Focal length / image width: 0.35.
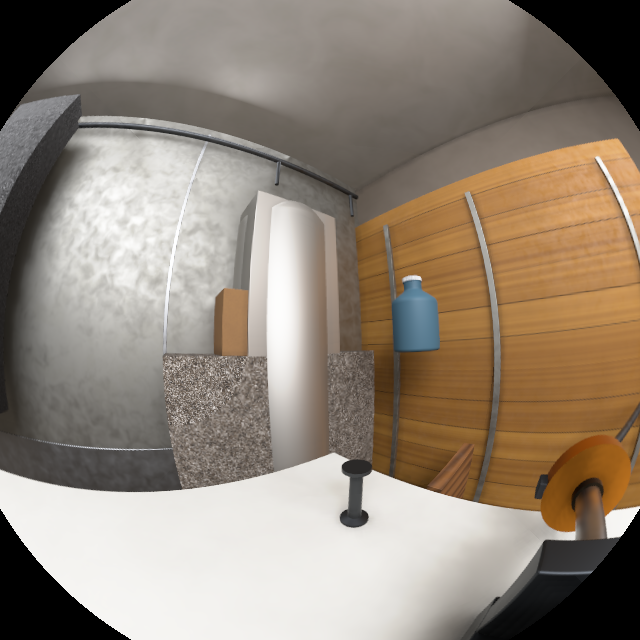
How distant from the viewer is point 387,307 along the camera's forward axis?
1252 millimetres

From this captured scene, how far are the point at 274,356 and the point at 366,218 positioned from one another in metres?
1.721

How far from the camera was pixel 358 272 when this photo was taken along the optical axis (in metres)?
1.449

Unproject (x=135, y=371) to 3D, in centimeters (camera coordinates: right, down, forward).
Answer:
(-70.8, 19.8, 63.8)

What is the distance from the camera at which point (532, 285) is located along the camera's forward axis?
621mm

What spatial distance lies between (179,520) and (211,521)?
45 millimetres

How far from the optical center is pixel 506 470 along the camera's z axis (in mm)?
593

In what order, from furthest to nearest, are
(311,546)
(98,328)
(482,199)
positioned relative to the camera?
1. (482,199)
2. (98,328)
3. (311,546)

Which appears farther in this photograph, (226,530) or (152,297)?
(152,297)

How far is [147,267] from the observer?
27.54 inches

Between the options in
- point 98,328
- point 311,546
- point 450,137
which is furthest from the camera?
point 450,137

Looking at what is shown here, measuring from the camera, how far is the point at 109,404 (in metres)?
0.543

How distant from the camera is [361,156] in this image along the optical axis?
1.546 meters

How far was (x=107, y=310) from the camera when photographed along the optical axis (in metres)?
0.584

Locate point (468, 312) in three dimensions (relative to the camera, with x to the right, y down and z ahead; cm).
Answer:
(68.0, -3.4, 87.0)

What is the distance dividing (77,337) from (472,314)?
5.445 ft

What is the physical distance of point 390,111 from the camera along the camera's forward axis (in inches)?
40.63

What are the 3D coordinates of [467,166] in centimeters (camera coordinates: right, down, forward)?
(109.1, -113.5, 112.3)

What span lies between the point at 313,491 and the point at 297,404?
50.1 centimetres

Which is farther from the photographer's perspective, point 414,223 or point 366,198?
point 366,198

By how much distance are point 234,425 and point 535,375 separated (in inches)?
46.33

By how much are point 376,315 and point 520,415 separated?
968 mm

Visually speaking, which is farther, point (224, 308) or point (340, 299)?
point (340, 299)
